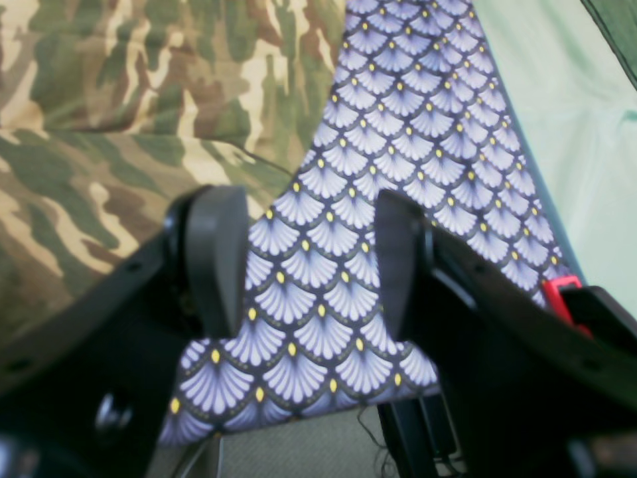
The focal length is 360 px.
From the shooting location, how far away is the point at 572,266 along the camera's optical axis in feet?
0.911

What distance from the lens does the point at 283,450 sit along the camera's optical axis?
817 mm

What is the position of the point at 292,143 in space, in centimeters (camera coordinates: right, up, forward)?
(-1.7, 6.2, 23.5)

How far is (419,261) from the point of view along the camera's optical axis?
0.275ft

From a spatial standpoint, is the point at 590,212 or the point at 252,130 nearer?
the point at 252,130

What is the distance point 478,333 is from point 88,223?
7.28 inches

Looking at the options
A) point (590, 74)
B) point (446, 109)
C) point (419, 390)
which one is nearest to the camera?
point (419, 390)

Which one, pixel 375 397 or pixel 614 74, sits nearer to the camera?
pixel 375 397

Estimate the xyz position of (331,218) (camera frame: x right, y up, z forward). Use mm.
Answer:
(8, 13, 231)

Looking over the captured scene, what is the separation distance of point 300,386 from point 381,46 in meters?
0.268

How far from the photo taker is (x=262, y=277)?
0.658ft

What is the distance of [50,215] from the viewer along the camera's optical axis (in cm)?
17.5

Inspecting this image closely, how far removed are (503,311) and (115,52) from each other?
0.255 meters

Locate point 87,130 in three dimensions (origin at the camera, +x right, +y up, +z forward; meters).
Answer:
(-0.127, 0.059, 0.195)

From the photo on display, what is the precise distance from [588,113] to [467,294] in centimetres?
39.8

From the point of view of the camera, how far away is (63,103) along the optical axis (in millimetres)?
196

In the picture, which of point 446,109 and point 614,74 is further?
point 614,74

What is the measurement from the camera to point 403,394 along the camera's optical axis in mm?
206

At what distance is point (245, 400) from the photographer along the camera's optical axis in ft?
0.572

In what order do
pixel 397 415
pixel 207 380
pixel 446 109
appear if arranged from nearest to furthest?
pixel 207 380 < pixel 446 109 < pixel 397 415

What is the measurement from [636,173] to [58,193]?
0.480 m

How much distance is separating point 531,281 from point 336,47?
226 mm

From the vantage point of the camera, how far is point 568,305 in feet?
0.834
